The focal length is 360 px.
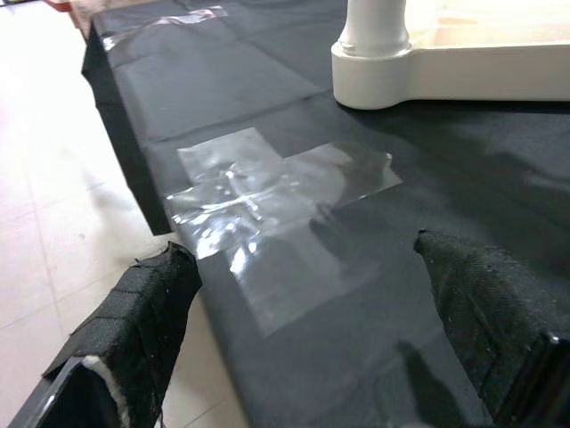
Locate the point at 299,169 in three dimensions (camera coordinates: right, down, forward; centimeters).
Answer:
(0.9, -2.9, 23.2)

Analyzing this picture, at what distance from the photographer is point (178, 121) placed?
0.295m

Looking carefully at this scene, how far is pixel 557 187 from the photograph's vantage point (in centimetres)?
19.7

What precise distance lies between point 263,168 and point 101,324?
0.584 ft

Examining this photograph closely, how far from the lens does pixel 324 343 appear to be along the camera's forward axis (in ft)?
0.473

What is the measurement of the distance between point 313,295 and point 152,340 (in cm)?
9.6

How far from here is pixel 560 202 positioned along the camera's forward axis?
0.620 ft

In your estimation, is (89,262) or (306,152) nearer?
(306,152)

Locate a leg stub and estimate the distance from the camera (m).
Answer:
(374,22), 0.239 m

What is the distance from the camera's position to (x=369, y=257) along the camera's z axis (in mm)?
174

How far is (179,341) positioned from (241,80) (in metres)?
0.300

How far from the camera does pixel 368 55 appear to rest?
24.9 cm

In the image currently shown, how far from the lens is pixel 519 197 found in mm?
194

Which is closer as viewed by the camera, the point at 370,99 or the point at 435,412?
the point at 435,412

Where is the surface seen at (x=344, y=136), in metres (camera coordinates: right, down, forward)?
(0.042, -0.055, 0.257)

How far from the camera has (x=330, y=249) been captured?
180mm

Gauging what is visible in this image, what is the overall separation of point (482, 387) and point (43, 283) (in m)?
1.248

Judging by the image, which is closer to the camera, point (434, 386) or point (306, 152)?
point (434, 386)
